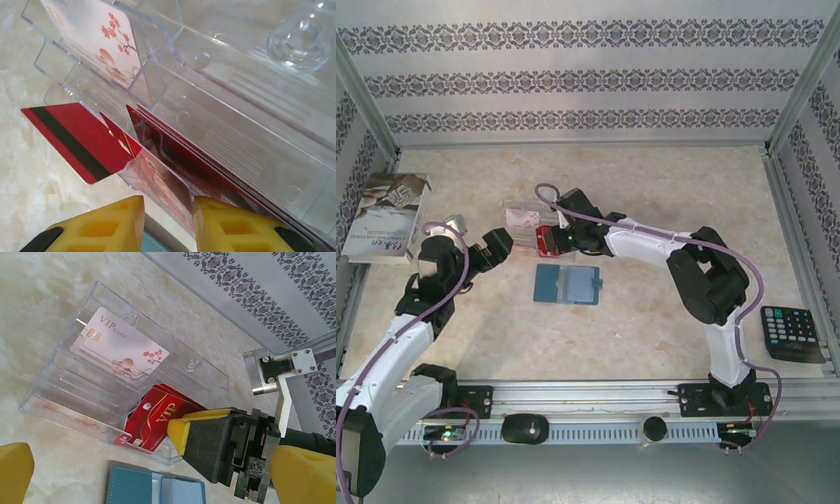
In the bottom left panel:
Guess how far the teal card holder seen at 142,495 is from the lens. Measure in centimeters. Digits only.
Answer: 26.0
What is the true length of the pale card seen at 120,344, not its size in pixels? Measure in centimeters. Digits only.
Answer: 8.4
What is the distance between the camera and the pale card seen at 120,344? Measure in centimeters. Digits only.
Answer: 23.3
